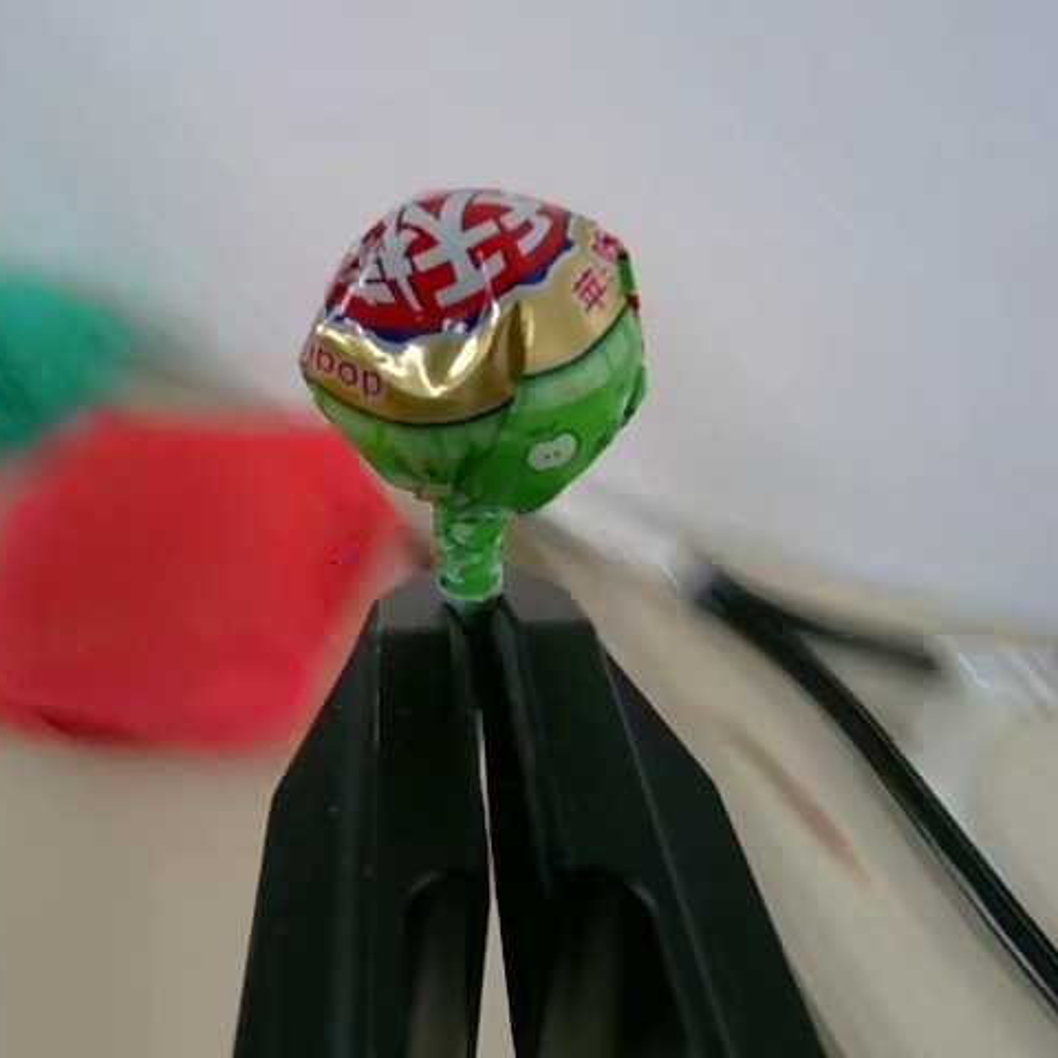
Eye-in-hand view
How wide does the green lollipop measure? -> roughly 1.2 inches
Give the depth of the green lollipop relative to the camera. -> Roughly 2.9 inches.
